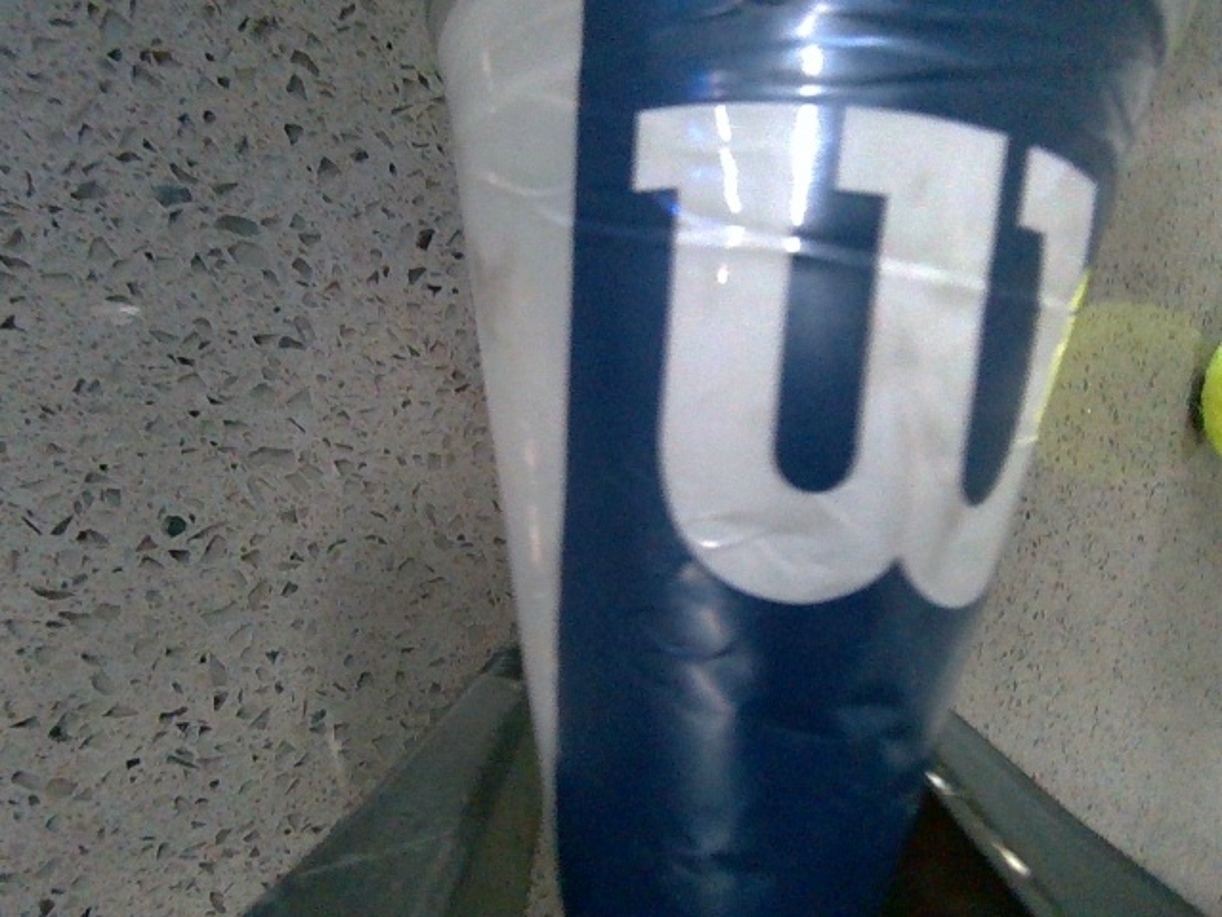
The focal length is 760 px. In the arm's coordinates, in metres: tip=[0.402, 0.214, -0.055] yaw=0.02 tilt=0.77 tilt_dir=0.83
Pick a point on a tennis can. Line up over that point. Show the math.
Tennis can: at (802, 478)
Spot straight below the gripper: (537, 598)
Offset right in the image ≈ -0.019 m (measured in the arm's xy plane; from this camera angle, the point appears right of the landing spot)
Offset up in the image ≈ 0.021 m
Image right, in the arm's axes = (cos(yaw), sin(yaw)) = (cos(0.02), sin(0.02)) = (1.000, 0.020)
Image up, in the arm's axes = (-sin(yaw), cos(yaw)) = (-0.020, 1.000)
Move = offset right * image right + offset up * image up = -0.019 * (1.000, 0.020) + 0.021 * (-0.020, 1.000) = (-0.019, 0.021) m
Goal = tip + move = (0.402, 0.214) + (-0.019, 0.021) = (0.383, 0.235) m
Length of the move = sqrt((-0.019)^2 + 0.021^2) = 0.028 m
Already lined up (within 0.02 m)? 0.028 >= 0.02, so no
